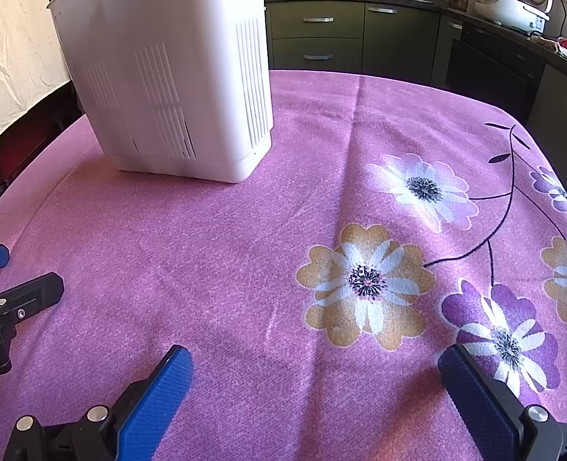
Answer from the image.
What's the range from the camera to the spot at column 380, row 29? approximately 1248 millimeters
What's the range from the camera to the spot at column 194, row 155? approximately 175 millimeters
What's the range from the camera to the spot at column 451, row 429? approximately 80 millimeters
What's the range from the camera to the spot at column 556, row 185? approximately 171 millimeters
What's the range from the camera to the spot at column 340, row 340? approximately 112 millimeters
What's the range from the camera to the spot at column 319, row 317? approximately 121 millimeters
